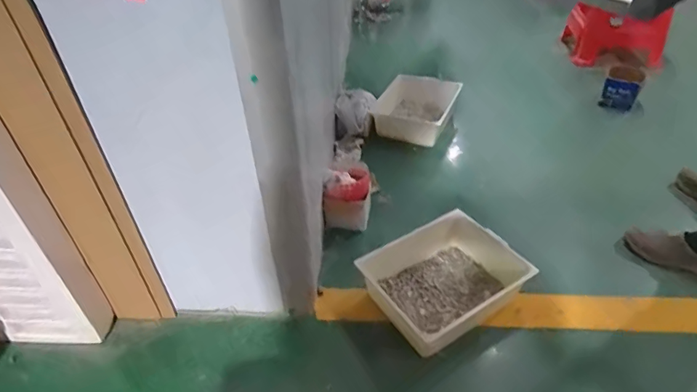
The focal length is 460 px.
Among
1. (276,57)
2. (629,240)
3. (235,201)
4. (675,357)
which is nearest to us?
(276,57)

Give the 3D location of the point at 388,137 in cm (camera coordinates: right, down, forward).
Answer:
(15.4, -22.7, 177.5)

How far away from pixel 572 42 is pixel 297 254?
6.706 ft

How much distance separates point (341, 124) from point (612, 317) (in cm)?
113.3

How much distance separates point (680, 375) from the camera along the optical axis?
3.315 ft

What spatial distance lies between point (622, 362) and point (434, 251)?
512mm

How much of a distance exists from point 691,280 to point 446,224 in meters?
0.654

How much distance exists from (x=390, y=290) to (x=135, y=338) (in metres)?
0.651

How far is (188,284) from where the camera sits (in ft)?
3.533

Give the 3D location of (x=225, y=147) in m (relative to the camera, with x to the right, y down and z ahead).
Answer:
(-0.201, -0.080, 0.747)

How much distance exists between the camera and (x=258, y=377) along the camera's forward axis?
1116mm

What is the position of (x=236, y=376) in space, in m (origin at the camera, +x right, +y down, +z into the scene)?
(-0.269, 0.432, 1.098)

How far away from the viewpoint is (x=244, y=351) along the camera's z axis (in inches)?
43.20

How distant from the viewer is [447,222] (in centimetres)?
126.2

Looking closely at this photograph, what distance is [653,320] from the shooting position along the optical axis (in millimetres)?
1105

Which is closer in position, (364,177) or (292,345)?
(292,345)

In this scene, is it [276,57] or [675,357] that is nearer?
[276,57]

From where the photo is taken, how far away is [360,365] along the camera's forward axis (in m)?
1.156

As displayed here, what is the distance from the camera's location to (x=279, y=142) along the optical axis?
0.870 m

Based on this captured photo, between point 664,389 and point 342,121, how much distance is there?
4.230 ft

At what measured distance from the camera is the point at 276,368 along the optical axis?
112.7 cm

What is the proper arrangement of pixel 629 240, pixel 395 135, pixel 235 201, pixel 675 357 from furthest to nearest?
pixel 395 135
pixel 629 240
pixel 675 357
pixel 235 201

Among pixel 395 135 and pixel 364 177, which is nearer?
pixel 364 177
